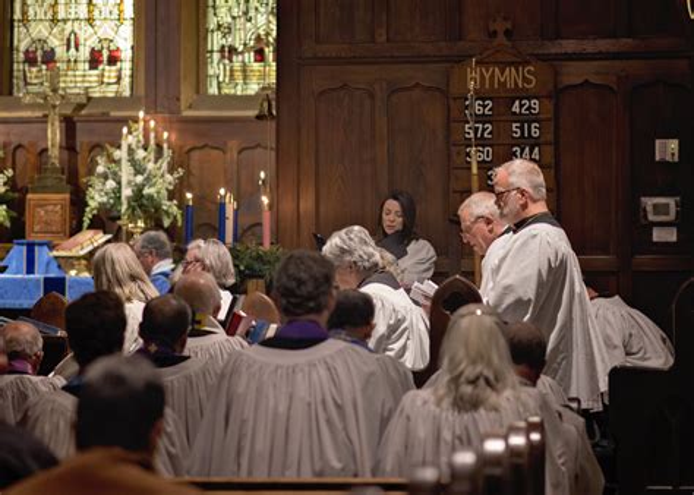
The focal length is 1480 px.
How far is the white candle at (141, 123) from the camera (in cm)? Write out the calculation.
Opposite edges: (142, 109), (141, 139)
Real size ≈ 28.8 cm
Size in the image = sqrt((142 - 141)^2 + (139 - 109)^2) = 30 px
Depth = focal length * real size / size in the image = 1480 * 28.8 / 30 = 1420.8 cm
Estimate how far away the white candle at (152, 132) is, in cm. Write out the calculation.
Opposite edges: (152, 119), (152, 148)
Real size ≈ 27.6 cm
Size in the image = 148 - 119 = 29 px
Depth = focal length * real size / size in the image = 1480 * 27.6 / 29 = 1408.6 cm
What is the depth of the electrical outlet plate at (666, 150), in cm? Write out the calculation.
Opposite edges: (654, 150), (679, 150)
Real size ≈ 18.8 cm
Size in the image = 679 - 654 = 25 px
Depth = focal length * real size / size in the image = 1480 * 18.8 / 25 = 1113.0 cm
